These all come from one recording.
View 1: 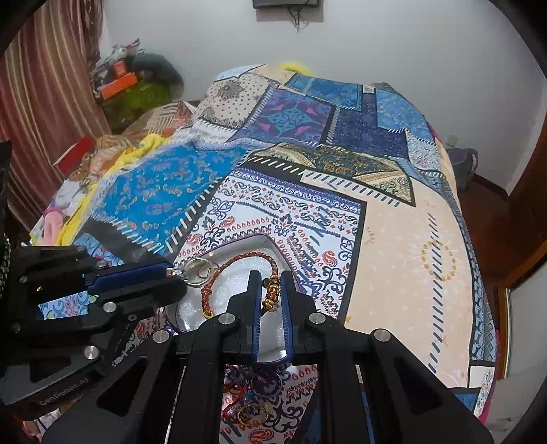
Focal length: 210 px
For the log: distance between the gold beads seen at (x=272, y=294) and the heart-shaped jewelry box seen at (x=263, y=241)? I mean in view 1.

5 cm

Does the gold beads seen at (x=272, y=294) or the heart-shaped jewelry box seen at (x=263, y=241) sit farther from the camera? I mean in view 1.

the heart-shaped jewelry box

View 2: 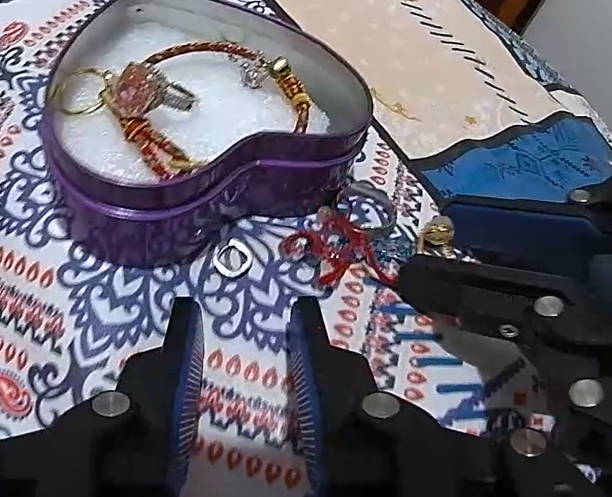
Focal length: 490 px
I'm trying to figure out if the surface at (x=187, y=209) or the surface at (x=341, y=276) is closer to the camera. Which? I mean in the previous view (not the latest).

the surface at (x=341, y=276)

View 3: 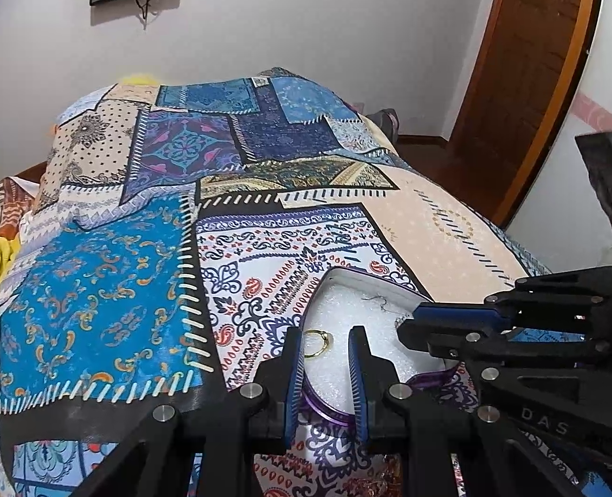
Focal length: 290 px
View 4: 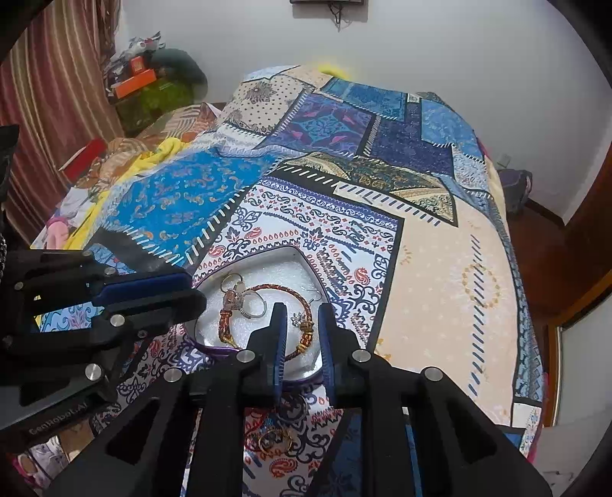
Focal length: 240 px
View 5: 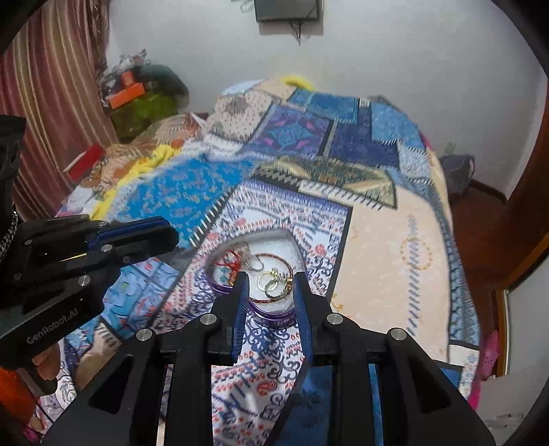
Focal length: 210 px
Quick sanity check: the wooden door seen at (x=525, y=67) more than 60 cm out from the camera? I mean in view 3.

yes

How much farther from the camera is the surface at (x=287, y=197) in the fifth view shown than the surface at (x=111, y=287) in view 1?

21 cm

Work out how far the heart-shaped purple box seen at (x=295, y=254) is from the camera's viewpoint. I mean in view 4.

18 cm

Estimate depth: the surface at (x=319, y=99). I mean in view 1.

55 cm

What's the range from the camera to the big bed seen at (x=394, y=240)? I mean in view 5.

25 cm

